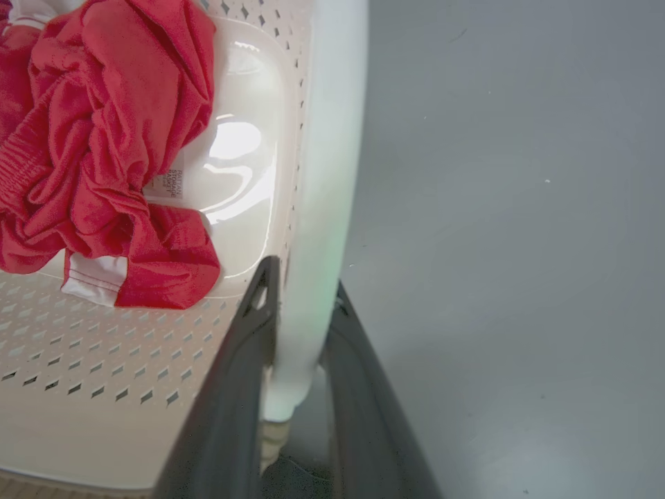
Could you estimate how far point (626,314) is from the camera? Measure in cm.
34.8

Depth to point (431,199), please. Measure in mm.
341

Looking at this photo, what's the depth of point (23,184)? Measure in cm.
15.3

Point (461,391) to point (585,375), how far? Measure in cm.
11.9

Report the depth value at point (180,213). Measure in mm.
223

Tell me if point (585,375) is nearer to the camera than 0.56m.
yes

